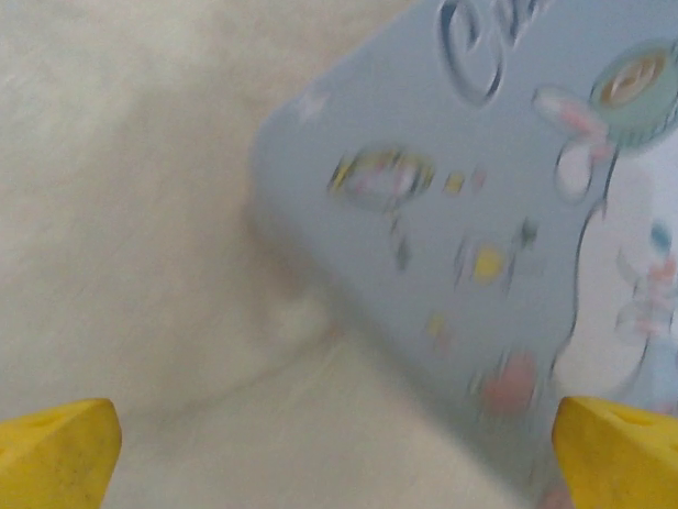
- Who's farther from the camera here, the spot at x=436, y=389 or the spot at x=52, y=474?
- the spot at x=436, y=389
- If I drew a straight line from the spot at x=558, y=268 to the pale blue-grey box at pixel x=470, y=180, how long would it be, in cm? No need to be exact. Say it as you would aloud.
- three centimetres
- For the spot at x=41, y=196 and the spot at x=500, y=221, whose distance to the camera is larger?
- the spot at x=41, y=196
- Estimate, in the real 3D scene, the distance from the spot at x=440, y=231 to the spot at x=436, y=389. Answer in cm. No need to be exact. Say it as you would aloud.
- three centimetres
- What's the distance from my viewpoint to the pale blue-grey box at pixel x=470, y=180, in cm? No need to be exact. Say it as you would aloud.
- nine centimetres
- how far between the spot at x=55, y=411 and the spot at x=41, y=196
Answer in cm. No need to be exact. Say it as you would aloud.
- nine centimetres
